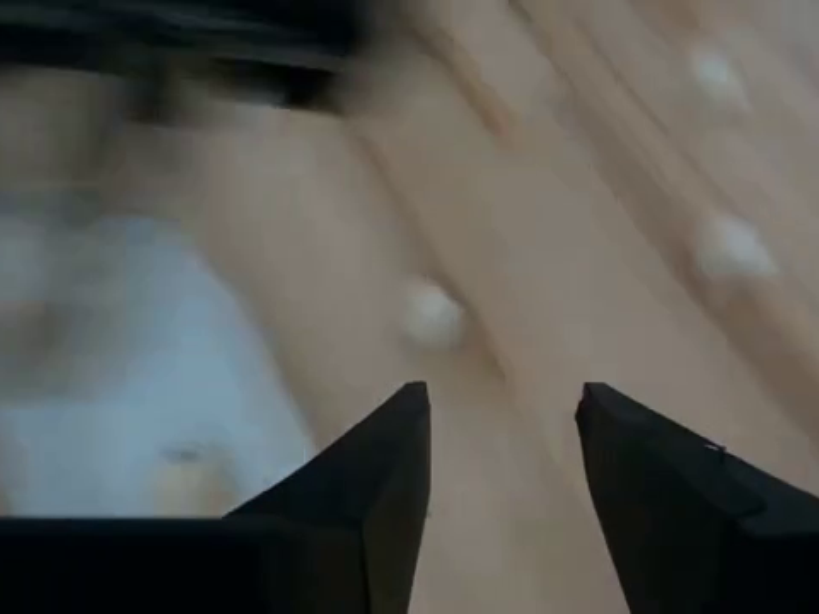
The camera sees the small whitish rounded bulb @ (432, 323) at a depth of 13.2 inches.
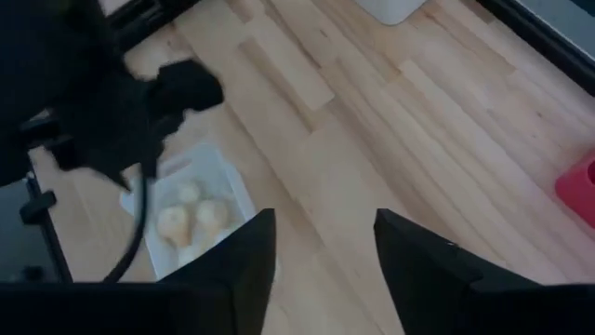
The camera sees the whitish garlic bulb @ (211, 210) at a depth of 15.8 inches.
